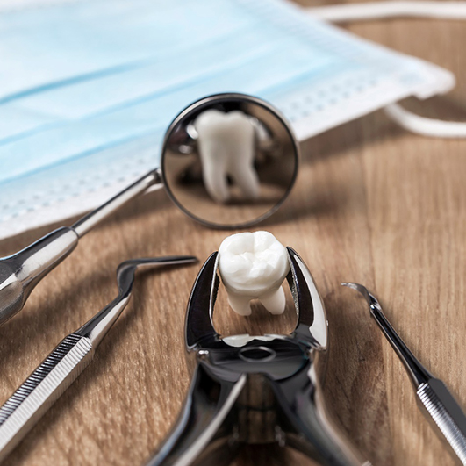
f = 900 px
**Judging by the image, how wide do you think the mirror head is? No need to be exact. Don't use digits.**
one inch

**Which is closest to the camera between the mirror head and the forceps jaw?**
the forceps jaw

